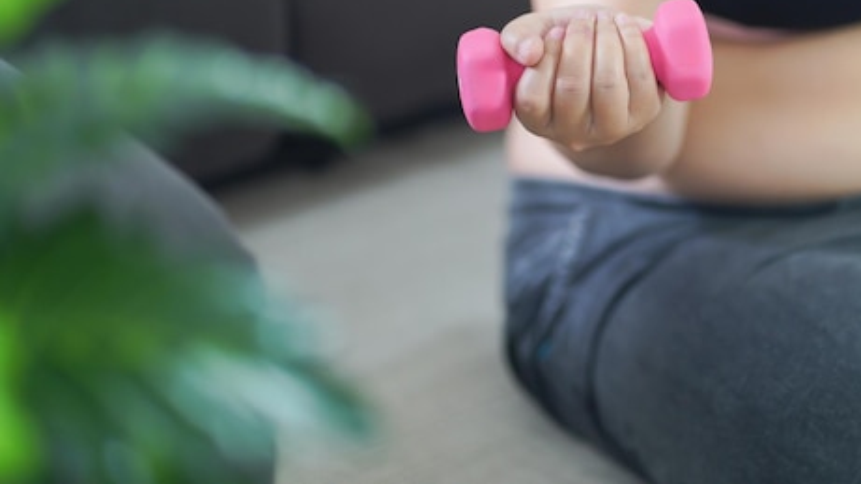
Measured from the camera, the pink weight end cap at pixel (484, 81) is 1.5 metres away.
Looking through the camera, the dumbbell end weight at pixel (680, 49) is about 1.5 metres away.
